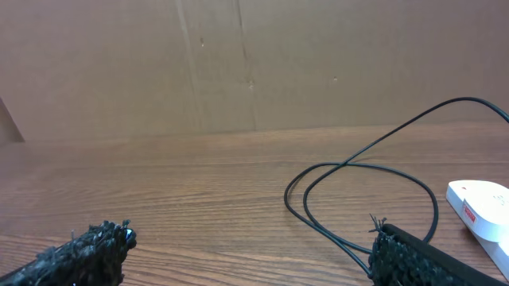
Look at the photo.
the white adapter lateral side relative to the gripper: Right.
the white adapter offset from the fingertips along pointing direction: 15 cm.
